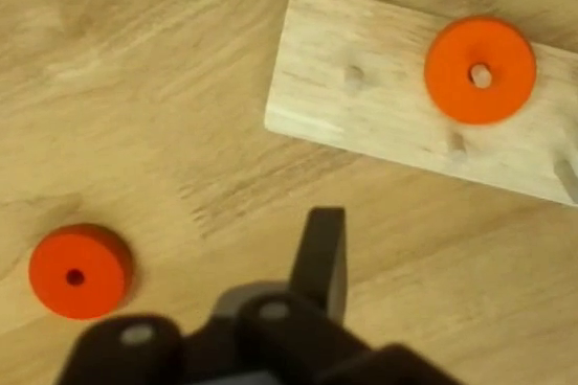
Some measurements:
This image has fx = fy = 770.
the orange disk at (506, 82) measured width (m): 0.039
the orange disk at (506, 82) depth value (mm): 264
